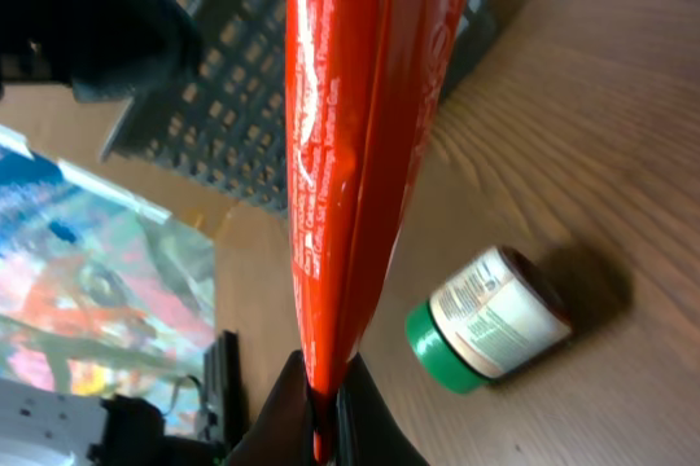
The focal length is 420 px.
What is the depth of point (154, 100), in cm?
39.3
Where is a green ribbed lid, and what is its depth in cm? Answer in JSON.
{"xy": [441, 361], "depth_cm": 26.6}
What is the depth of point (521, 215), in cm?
33.4
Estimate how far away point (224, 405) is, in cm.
52.1
